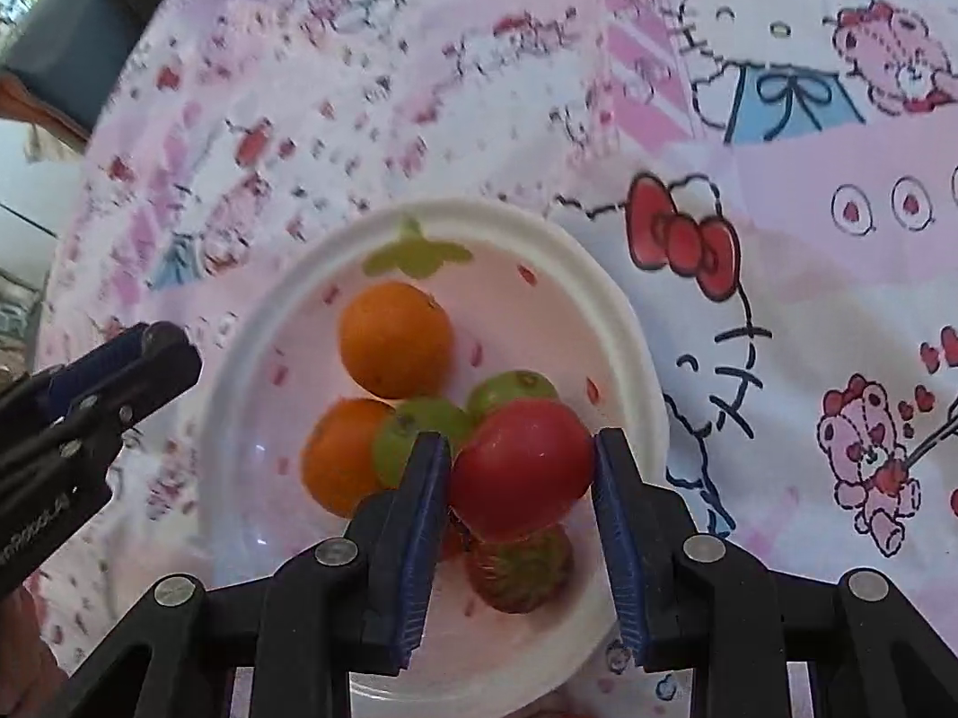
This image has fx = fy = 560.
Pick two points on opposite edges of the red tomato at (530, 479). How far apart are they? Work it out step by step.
Physical span ~ 2.7 cm
Edge pixels: (476, 430), (566, 512)
Apparent span = sqrt((566 - 476)**2 + (512 - 430)**2) = 122 px
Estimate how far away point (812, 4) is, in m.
0.179
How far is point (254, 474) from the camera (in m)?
0.221
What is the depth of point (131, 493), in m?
0.249
